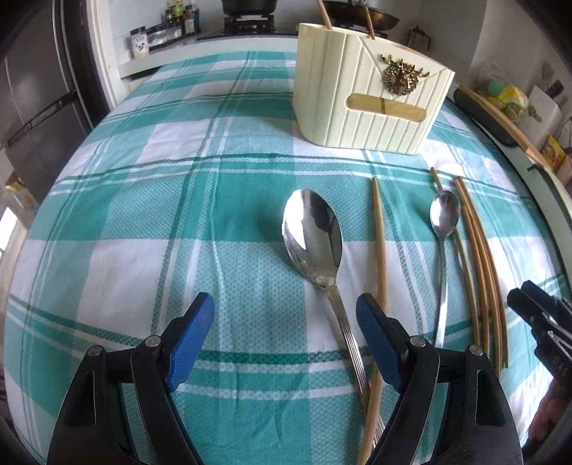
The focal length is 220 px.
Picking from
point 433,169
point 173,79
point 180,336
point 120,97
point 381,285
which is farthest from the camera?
point 120,97

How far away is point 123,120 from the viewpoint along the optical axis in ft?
0.860

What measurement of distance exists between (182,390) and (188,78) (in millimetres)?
521

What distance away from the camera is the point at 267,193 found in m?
0.181

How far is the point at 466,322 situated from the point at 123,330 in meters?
0.257

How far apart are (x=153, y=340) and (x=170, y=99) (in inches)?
15.07

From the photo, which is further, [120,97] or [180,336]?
[120,97]

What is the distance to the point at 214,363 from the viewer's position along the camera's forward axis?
0.108 m

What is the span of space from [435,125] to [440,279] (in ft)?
1.062

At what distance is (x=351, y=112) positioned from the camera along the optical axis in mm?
187

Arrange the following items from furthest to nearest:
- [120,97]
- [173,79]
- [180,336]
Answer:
1. [120,97]
2. [173,79]
3. [180,336]

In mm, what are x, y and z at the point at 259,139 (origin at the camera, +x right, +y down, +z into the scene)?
(-29, -100, 224)

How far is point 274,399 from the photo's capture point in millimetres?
99

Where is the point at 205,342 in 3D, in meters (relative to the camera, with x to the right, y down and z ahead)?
(-0.048, 0.065, 0.114)

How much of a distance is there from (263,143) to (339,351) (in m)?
0.202

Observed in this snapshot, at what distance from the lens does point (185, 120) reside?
0.814ft

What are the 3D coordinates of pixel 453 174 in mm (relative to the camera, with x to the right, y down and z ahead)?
(224, -79, 228)

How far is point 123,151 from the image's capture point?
0.696 ft

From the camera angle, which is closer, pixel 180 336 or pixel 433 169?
pixel 180 336

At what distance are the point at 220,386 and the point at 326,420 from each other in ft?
0.211

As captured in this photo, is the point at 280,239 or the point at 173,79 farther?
the point at 173,79

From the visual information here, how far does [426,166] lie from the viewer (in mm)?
228

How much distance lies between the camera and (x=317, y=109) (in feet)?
0.627
